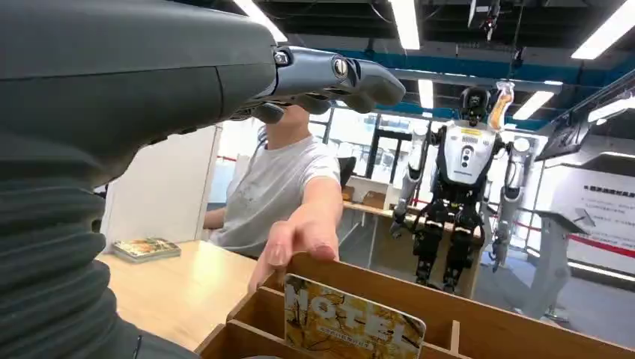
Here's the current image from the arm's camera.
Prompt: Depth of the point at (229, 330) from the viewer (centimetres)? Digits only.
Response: 13

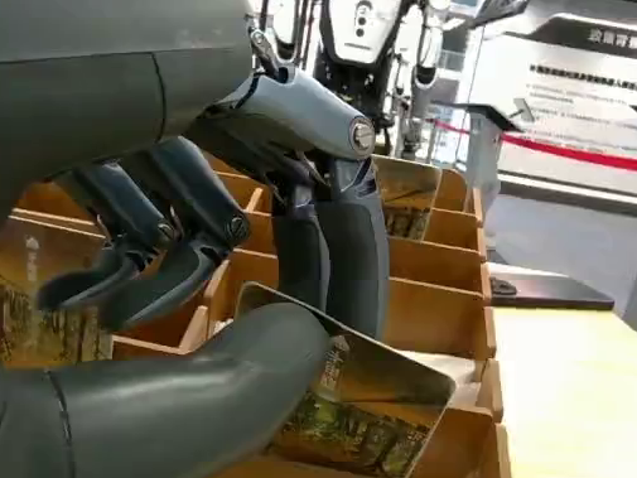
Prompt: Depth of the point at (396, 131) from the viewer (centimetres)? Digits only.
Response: 218

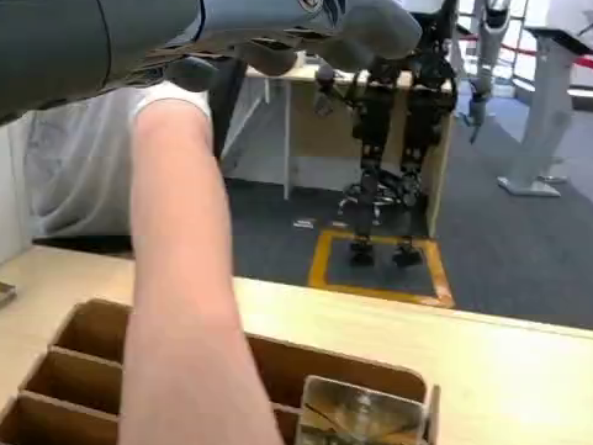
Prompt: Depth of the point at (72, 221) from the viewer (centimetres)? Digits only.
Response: 72

